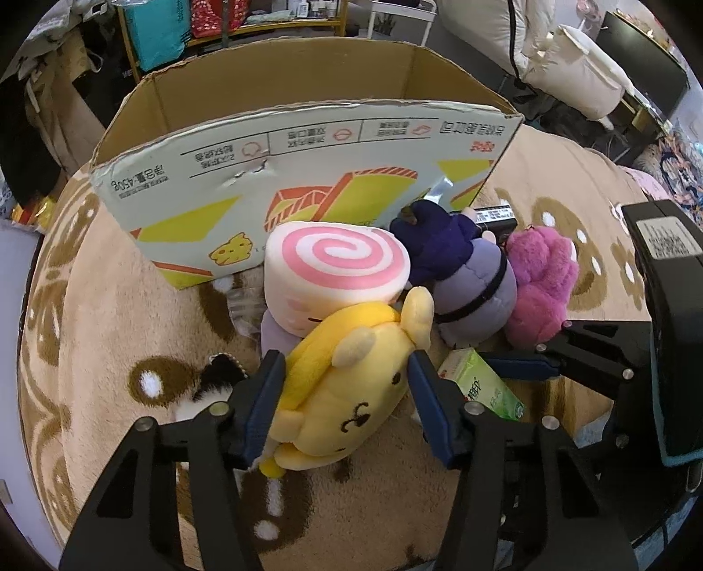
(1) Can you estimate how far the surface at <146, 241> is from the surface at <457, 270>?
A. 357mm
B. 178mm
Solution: B
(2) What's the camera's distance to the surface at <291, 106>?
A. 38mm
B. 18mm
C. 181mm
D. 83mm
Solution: D
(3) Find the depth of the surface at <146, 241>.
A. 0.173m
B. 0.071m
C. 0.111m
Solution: C
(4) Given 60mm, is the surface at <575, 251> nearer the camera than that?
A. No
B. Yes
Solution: A
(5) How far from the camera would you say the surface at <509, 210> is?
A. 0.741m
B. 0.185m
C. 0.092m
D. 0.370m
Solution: B
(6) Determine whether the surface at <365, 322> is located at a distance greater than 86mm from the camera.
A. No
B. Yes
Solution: B
